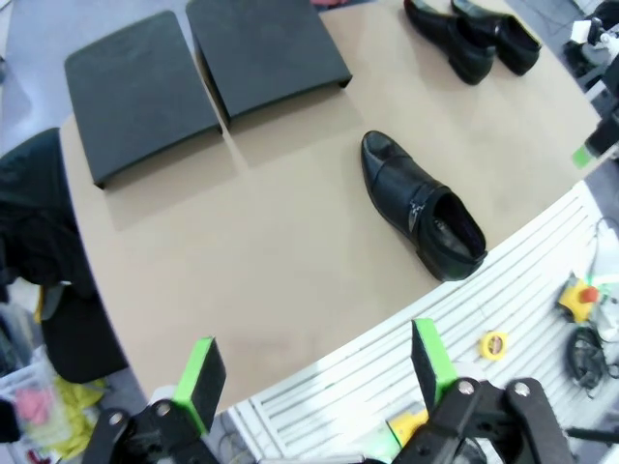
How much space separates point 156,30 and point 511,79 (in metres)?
0.749

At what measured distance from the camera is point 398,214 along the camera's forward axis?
504mm

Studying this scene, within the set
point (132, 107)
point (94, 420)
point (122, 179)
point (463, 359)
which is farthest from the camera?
point (94, 420)

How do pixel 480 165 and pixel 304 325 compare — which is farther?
pixel 480 165

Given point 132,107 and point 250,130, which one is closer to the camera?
point 132,107

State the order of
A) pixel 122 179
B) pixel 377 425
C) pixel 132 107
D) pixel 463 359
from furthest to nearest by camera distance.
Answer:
pixel 463 359, pixel 377 425, pixel 122 179, pixel 132 107

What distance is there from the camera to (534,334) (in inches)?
25.98

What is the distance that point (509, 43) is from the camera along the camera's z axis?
2.038 ft

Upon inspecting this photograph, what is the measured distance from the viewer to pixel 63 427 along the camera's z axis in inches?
40.06

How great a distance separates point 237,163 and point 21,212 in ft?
2.196

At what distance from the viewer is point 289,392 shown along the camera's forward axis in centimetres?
59.9

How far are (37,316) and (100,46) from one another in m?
0.893

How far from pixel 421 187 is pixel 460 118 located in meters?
0.251

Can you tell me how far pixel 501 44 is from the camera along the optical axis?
2.098 ft

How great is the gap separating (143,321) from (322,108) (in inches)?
17.93

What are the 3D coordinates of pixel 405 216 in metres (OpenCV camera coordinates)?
(0.138, -0.031, 0.492)

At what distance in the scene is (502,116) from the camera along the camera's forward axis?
0.632 meters

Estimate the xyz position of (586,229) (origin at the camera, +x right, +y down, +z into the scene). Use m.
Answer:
(0.747, -0.021, 0.741)

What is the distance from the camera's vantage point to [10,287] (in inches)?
30.57

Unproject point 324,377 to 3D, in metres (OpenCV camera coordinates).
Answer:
(0.028, 0.256, 0.611)

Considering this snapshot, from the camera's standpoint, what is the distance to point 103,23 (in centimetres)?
167.7

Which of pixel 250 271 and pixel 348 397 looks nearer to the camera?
pixel 250 271

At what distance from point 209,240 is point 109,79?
0.312 m
